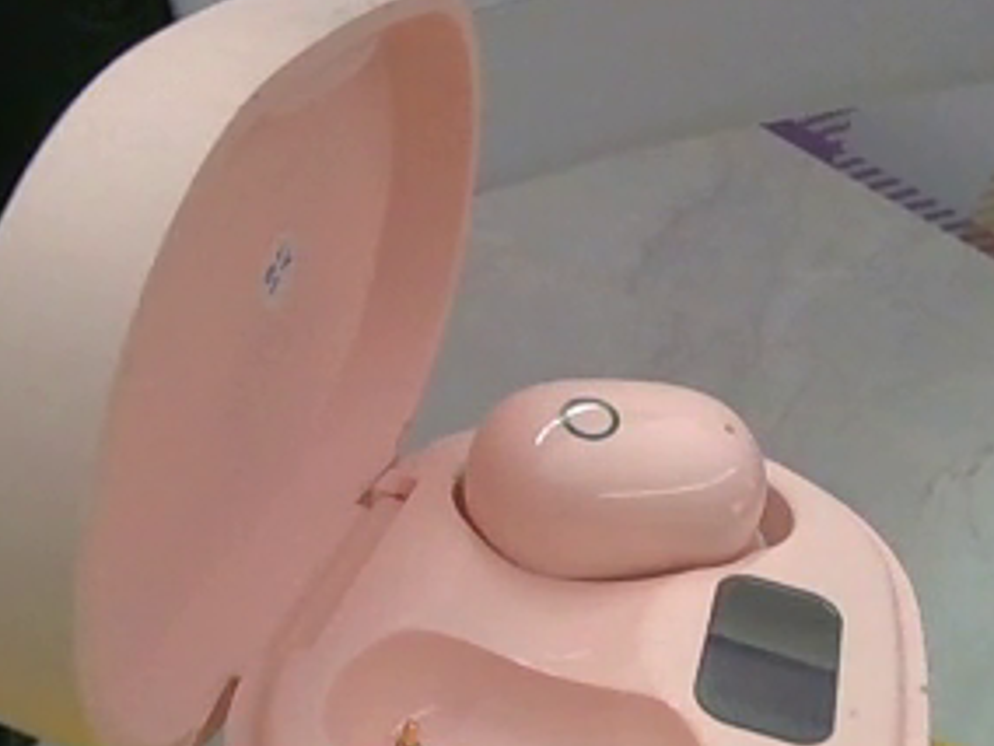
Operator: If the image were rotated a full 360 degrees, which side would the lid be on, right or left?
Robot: left
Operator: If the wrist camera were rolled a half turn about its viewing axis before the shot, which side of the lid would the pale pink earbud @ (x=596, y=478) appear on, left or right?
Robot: left
